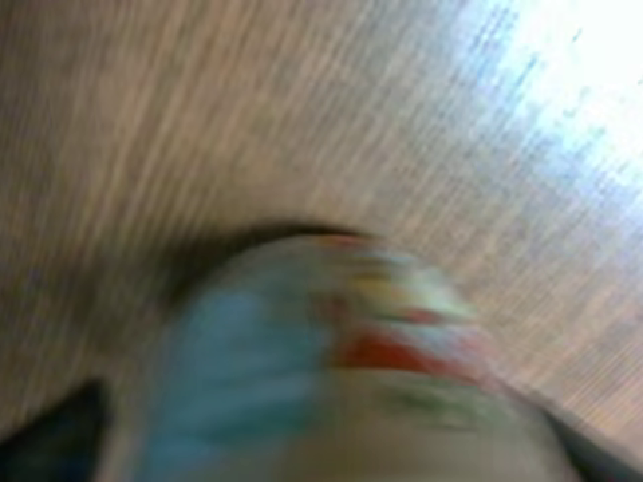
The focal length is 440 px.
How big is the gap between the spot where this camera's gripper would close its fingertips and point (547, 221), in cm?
6.6

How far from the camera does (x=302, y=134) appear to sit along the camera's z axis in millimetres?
80

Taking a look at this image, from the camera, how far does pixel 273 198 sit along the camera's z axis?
0.086 m

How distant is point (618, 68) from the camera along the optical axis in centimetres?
8.2

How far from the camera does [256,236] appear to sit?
0.089m

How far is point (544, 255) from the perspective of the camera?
10.0 centimetres

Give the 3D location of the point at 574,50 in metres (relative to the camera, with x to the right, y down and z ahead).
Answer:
(0.045, -0.034, 0.079)

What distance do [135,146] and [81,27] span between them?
21mm

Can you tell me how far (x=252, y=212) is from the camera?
87 mm

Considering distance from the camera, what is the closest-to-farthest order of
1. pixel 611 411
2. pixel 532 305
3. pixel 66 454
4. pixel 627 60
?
pixel 66 454 → pixel 627 60 → pixel 532 305 → pixel 611 411

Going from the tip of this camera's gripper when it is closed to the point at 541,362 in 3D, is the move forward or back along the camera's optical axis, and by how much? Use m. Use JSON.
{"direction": "forward", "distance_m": 0.022}

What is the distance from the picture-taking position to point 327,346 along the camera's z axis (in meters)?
0.066

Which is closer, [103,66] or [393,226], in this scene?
[103,66]

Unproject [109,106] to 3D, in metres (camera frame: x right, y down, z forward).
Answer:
(-0.037, -0.024, 0.074)

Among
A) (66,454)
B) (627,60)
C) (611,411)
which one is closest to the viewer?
(66,454)

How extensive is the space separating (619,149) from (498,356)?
56 millimetres

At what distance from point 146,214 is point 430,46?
0.201ft

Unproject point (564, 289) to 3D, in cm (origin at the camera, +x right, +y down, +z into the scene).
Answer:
(5.8, 1.2, 10.6)

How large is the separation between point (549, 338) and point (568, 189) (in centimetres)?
4.1

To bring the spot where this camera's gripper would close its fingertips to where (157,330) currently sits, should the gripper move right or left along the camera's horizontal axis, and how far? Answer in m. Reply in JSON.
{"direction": "left", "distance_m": 0.033}

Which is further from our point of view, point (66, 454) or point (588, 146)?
point (588, 146)

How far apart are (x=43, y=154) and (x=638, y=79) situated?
0.364 ft

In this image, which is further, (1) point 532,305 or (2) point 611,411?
(2) point 611,411

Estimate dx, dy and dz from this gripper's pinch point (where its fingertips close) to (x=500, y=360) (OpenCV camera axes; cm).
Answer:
(5.1, -0.3, 2.0)

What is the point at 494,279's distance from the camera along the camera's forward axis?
102 mm

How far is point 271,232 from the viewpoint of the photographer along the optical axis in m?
0.089

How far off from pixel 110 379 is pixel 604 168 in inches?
4.74
